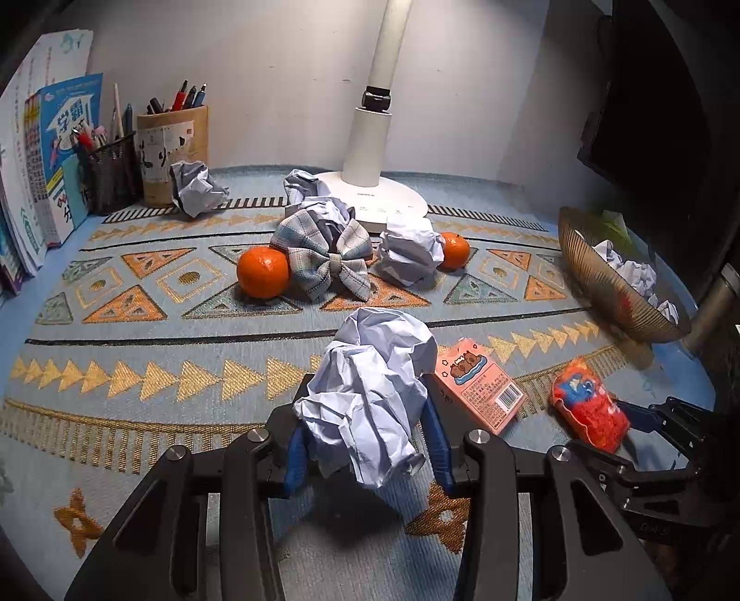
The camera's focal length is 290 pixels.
**Moving your eyes upward from the bottom of the picture, which do you hit first: the crumpled white paper ball at column 370, row 384 or the plaid bow at column 324, row 264?**
the crumpled white paper ball

**Suppose the gripper picks items starting from the bottom of the frame and working up. Which of the plaid bow at column 324, row 264 or the crumpled white paper ball at column 370, row 384 does it pick first?**
the crumpled white paper ball

**With view-space z negative in front of the camera, would the crumpled white paper ball at column 370, row 384 or the plaid bow at column 324, row 264 have a z of greater magnitude? Answer the plaid bow at column 324, row 264 or the crumpled white paper ball at column 370, row 384.**
the plaid bow

